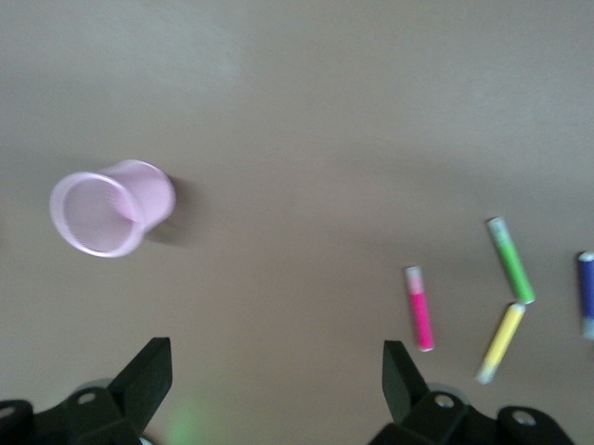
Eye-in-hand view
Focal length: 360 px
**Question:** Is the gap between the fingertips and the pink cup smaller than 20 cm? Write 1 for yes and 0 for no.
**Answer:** 0

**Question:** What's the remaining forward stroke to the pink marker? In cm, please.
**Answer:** 31.8 cm.

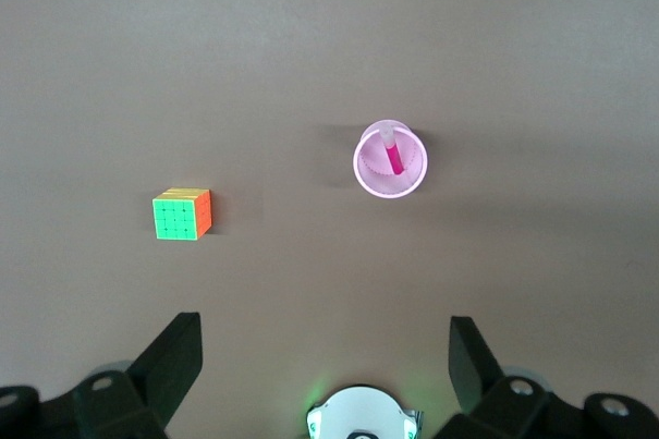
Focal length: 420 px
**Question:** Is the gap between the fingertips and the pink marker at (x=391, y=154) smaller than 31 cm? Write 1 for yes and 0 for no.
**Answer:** 0

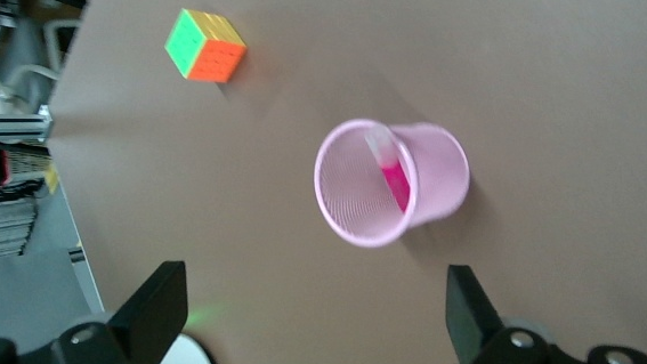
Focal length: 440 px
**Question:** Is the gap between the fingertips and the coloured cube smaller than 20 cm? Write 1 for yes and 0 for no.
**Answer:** 0

